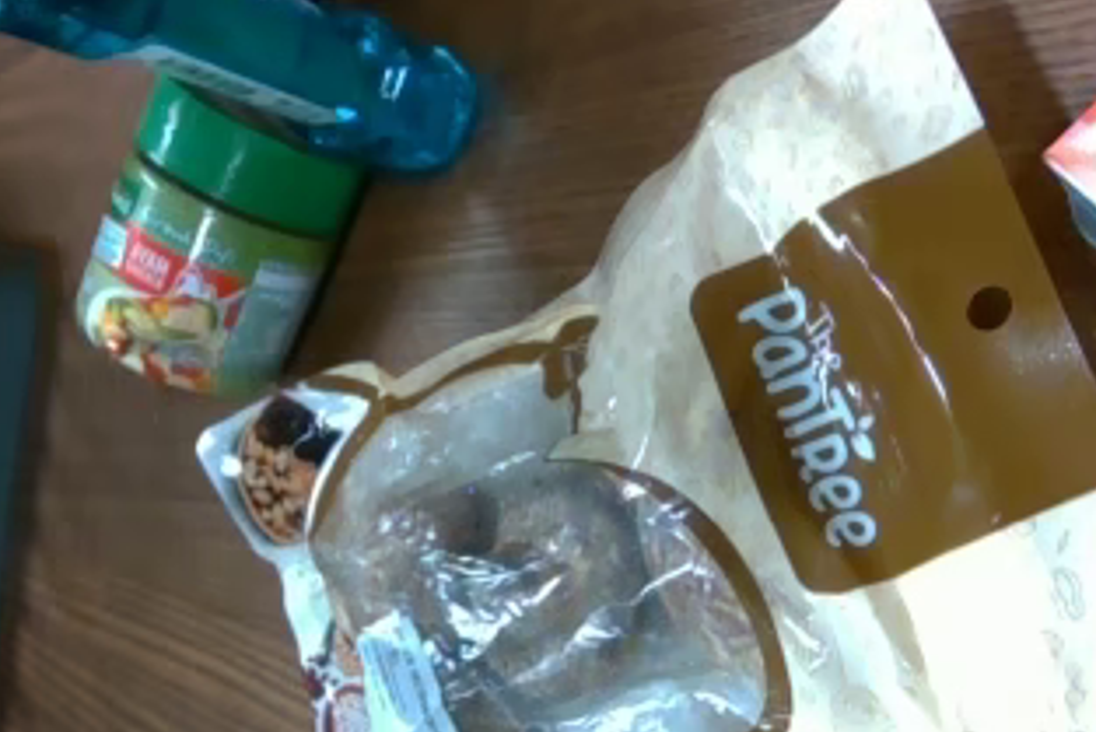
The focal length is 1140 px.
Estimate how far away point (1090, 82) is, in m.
0.207
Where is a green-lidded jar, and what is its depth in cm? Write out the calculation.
Position in the image: (229, 204)
Edge pixels: (150, 377), (261, 132)
Span in pixels = √((261 − 150)² + (377 − 132)²) = 269 px
Physical span ≈ 8.1 cm
Depth = focal length × physical span ÷ span in pixels = 1140 × 8.1 ÷ 269 = 34.3 cm
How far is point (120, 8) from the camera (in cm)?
25.4
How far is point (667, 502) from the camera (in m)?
0.233
